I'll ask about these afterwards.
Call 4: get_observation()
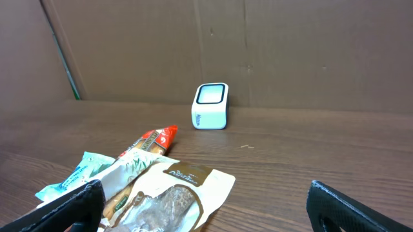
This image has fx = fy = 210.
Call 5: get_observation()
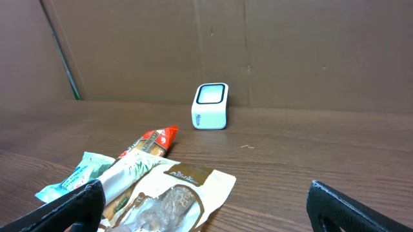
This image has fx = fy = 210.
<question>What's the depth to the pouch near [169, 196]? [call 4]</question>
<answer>31 centimetres</answer>
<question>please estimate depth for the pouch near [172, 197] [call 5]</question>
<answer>31 centimetres</answer>
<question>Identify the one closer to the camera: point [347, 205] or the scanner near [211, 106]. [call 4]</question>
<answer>point [347, 205]</answer>
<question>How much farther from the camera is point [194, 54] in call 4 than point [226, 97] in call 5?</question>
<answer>11 centimetres</answer>
